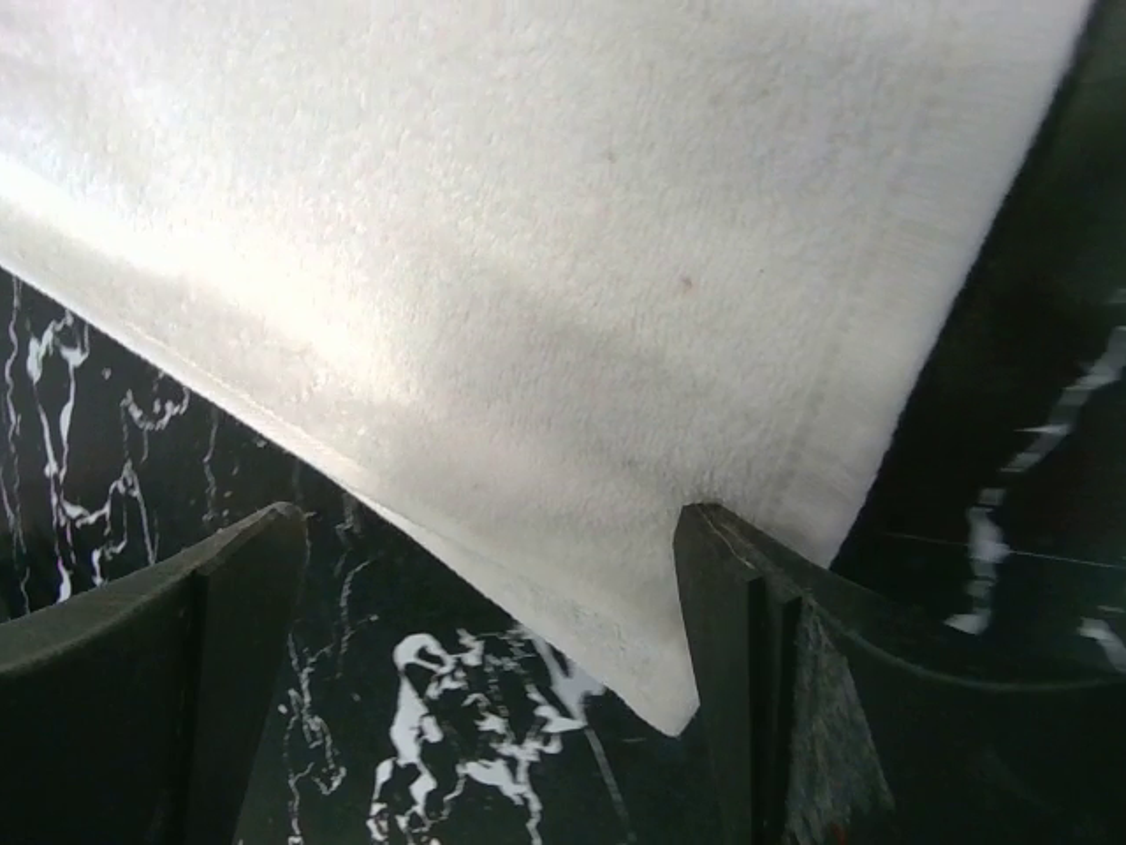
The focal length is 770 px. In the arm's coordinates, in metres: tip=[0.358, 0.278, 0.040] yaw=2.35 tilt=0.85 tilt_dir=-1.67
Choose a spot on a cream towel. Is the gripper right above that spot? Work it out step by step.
Cream towel: at (544, 247)
Where the gripper would land: (559, 483)
Error right in the picture ≈ -0.004 m
Error up in the picture ≈ 0.050 m
Picture right, in the arm's axes = (cos(yaw), sin(yaw)) = (cos(2.35), sin(2.35)) = (-0.703, 0.711)
Picture up, in the arm's axes = (-sin(yaw), cos(yaw)) = (-0.711, -0.703)
Move = error right × picture right + error up × picture up = -0.004 × (-0.703, 0.711) + 0.050 × (-0.711, -0.703) = (-0.033, -0.038) m
New position = tip + move = (0.358, 0.278) + (-0.033, -0.038) = (0.325, 0.240) m
Length of the move = √((-0.033)² + (-0.038)²) = 0.050 m
Lined up (within 0.02 m)? 0.050 ≥ 0.02, so no
